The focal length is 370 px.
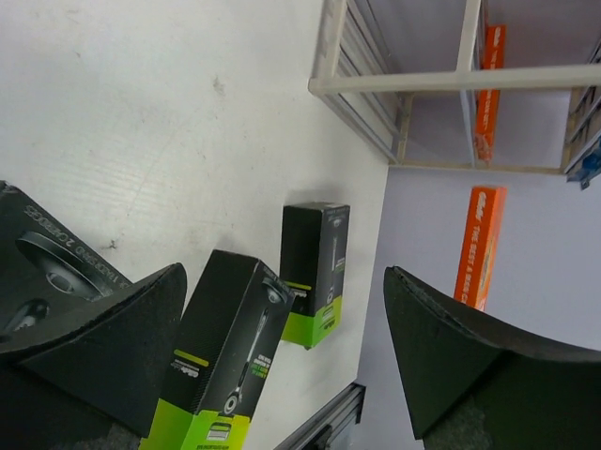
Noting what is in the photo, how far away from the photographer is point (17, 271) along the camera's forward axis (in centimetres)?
16.3

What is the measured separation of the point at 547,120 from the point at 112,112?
834 millimetres

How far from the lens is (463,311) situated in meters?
0.095

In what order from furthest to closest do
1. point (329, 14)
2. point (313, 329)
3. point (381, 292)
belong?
point (381, 292)
point (329, 14)
point (313, 329)

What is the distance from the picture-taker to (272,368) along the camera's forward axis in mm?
503

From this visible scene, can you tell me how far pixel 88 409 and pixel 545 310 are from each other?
2.958ft

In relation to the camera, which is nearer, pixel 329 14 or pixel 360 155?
pixel 329 14

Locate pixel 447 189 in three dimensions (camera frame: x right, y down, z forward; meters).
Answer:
(0.354, -0.094, 0.874)

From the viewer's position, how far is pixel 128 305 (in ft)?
0.326

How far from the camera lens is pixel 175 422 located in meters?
0.287

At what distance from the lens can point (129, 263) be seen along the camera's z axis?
279 millimetres

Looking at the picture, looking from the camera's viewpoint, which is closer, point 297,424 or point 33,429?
point 33,429

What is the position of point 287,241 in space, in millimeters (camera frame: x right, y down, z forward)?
(-14, 16, 473)

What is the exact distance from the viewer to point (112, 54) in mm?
245

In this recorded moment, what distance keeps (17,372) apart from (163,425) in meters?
0.270

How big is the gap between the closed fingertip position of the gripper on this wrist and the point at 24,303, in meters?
0.124

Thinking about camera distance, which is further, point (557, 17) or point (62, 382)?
point (557, 17)

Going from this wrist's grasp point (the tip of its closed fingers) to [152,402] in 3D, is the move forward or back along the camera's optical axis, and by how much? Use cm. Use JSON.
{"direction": "back", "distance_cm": 3.3}

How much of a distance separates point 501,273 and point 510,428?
2.809ft

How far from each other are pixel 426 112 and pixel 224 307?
743mm

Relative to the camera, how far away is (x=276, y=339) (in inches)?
15.23

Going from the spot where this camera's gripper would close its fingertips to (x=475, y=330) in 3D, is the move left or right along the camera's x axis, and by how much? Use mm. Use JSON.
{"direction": "right", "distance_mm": 45}

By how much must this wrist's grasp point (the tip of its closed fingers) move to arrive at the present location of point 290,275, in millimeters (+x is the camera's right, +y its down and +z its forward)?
(-5, 42, 326)

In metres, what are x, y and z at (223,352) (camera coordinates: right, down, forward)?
(-0.063, 0.102, 0.307)

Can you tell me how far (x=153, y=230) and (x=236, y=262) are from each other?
82mm

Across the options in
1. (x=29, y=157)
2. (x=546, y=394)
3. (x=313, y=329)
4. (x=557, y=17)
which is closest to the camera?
(x=546, y=394)

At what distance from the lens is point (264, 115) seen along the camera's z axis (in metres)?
0.408
